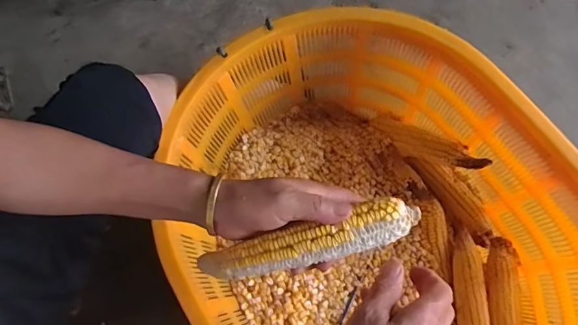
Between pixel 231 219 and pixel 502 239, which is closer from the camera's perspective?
pixel 231 219

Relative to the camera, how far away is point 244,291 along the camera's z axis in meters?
0.598

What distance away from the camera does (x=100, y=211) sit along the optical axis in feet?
1.273

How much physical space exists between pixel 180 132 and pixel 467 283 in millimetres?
456

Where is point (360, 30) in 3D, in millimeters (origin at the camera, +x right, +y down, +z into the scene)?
(98, -180, 590)

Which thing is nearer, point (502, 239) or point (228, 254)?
point (228, 254)

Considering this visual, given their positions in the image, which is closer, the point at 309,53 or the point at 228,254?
the point at 228,254

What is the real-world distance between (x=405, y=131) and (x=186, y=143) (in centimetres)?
34.9

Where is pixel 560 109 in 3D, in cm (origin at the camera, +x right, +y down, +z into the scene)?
(51.7, -10.1, 82.2)

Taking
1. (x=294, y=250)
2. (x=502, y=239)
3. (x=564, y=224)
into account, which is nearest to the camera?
(x=294, y=250)

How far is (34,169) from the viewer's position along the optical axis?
357mm

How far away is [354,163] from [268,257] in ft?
1.172

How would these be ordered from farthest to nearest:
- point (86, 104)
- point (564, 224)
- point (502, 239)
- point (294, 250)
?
point (502, 239)
point (564, 224)
point (86, 104)
point (294, 250)

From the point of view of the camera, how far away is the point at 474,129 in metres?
0.608

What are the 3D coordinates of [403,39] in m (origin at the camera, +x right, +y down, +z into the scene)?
(0.154, -0.166, 0.581)

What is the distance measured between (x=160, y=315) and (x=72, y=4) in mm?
747

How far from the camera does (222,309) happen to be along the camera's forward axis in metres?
0.524

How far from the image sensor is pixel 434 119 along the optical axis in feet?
2.210

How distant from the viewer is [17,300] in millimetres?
445

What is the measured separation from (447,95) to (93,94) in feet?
1.508

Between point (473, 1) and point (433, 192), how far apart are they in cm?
50.1

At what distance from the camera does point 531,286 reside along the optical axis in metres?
0.637

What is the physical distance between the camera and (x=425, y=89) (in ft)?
2.088
